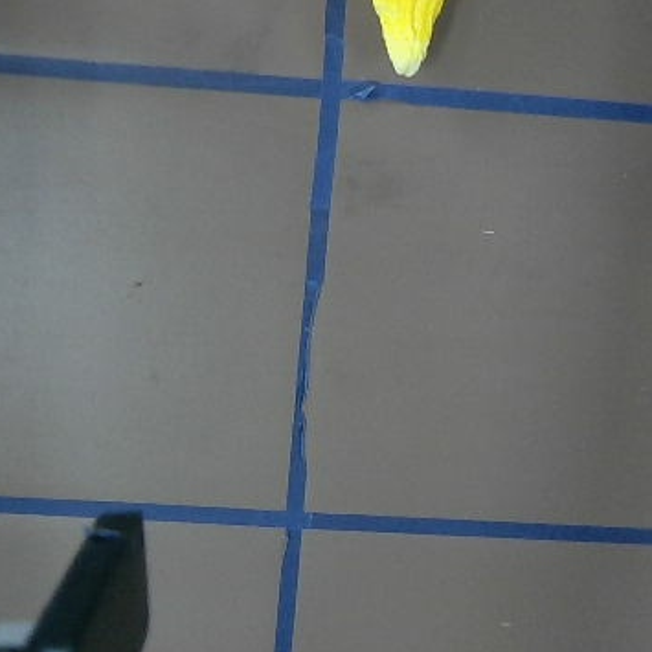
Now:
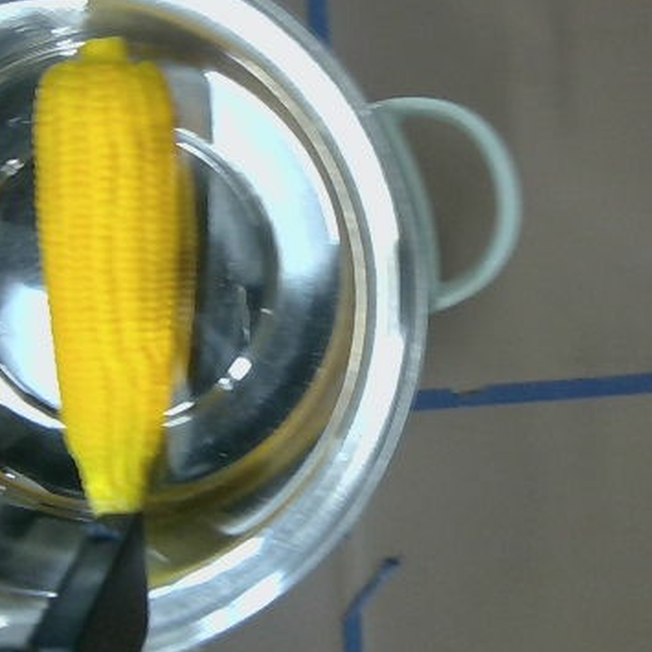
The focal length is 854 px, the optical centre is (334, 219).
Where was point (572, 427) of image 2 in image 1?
[66, 106]
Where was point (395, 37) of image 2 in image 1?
out of view
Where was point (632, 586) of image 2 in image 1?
[111, 264]
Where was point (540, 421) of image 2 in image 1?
[37, 96]
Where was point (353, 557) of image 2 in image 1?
out of view
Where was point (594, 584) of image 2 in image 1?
[75, 257]
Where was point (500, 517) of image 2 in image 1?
out of view
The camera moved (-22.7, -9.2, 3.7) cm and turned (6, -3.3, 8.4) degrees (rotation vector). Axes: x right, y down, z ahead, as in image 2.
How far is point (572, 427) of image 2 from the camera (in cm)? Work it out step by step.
Match in image 1: (66, 106)
Lens distortion: small
With the camera's turn undone = (66, 106) rotated by (-6, 3.3, -8.4) degrees = (114, 233)
Shift in x = 114 - 572 = -458 px
Pixels from centre = 114 - 334 = -220 px
Depth = (focal length * move right - pixels from centre * move ahead) / shift = (854 * (-22.7) - (-220) * 3.7) / (-458) = (-19385.8 - (-814)) / (-458) = -18571.8 / (-458) = 40.5 cm
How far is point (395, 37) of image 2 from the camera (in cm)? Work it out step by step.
Match in image 1: out of view, so can't triangulate
Estimated depth ~ 39.4 cm
